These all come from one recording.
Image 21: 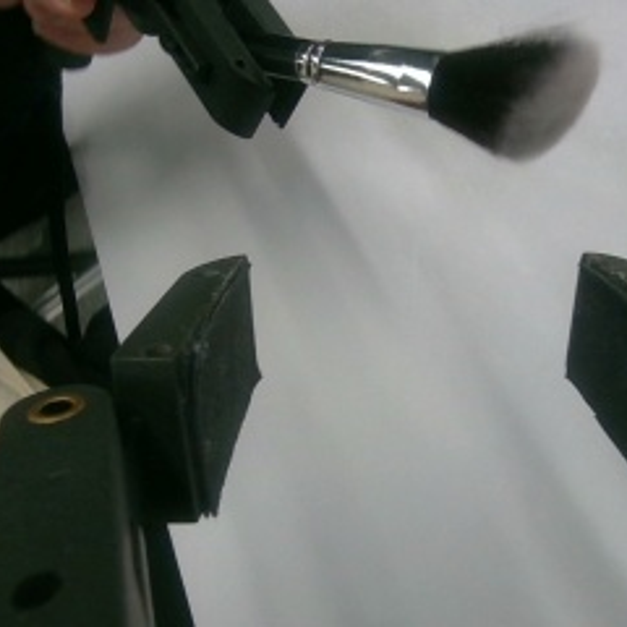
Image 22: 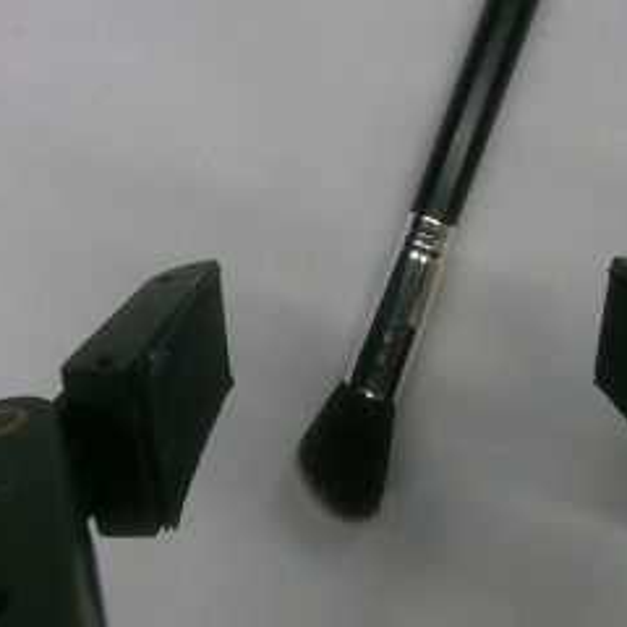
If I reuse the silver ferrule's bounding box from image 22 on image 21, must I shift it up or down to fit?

up

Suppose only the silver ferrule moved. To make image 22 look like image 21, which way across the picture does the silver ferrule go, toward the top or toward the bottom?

toward the top

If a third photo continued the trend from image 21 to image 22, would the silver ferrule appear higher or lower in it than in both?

lower

